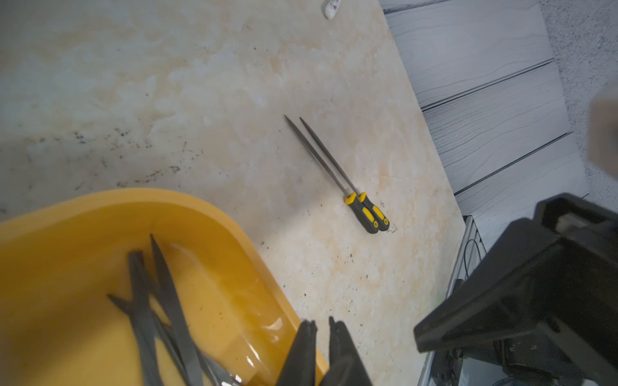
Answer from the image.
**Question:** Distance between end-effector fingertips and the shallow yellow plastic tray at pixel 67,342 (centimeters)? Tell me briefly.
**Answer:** Looks like 12.5 cm.

